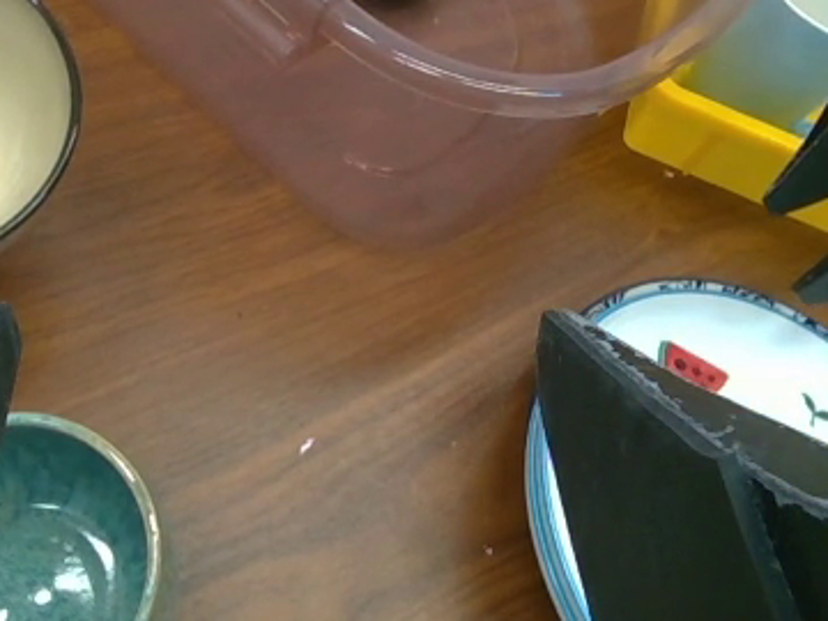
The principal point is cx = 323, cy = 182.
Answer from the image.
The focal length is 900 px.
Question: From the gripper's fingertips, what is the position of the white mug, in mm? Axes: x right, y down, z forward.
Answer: (252, -87, 331)

